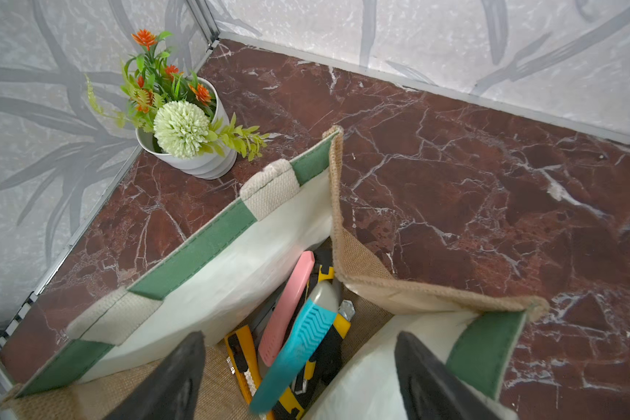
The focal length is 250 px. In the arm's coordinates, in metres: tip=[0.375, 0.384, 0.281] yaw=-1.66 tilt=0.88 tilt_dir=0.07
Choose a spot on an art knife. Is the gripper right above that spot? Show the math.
Art knife: at (297, 346)
Going straight down, the gripper lands at: (329, 327)
Gap right in the picture: about -0.030 m
Gap up in the picture: about -0.016 m
Picture right, in the arm's axes = (cos(yaw), sin(yaw)) = (cos(-1.66), sin(-1.66)) = (-0.089, -0.996)
Picture up, in the arm's axes = (-sin(yaw), cos(yaw)) = (0.996, -0.089)
Move = gap right * picture right + gap up * picture up = -0.030 * (-0.089, -0.996) + (-0.016) * (0.996, -0.089) = (-0.013, 0.031) m
Goal = tip + move = (0.375, 0.384) + (-0.013, 0.031) = (0.362, 0.415) m
Length of the move = sqrt((-0.013)^2 + 0.031^2) = 0.034 m
Lined up (within 0.02 m)? 0.034 >= 0.02, so no
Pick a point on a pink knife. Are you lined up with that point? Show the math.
Pink knife: at (286, 307)
Going straight down, the gripper lands at: (329, 327)
Gap right in the picture: about -0.059 m
Gap up in the picture: about 0.018 m
Picture right, in the arm's axes = (cos(yaw), sin(yaw)) = (cos(-1.66), sin(-1.66)) = (-0.089, -0.996)
Picture up, in the arm's axes = (-sin(yaw), cos(yaw)) = (0.996, -0.089)
Move = gap right * picture right + gap up * picture up = -0.059 * (-0.089, -0.996) + 0.018 * (0.996, -0.089) = (0.023, 0.057) m
Goal = tip + move = (0.375, 0.384) + (0.023, 0.057) = (0.398, 0.441) m
Length of the move = sqrt(0.023^2 + 0.057^2) = 0.061 m
Lined up (within 0.02 m)? 0.061 >= 0.02, so no
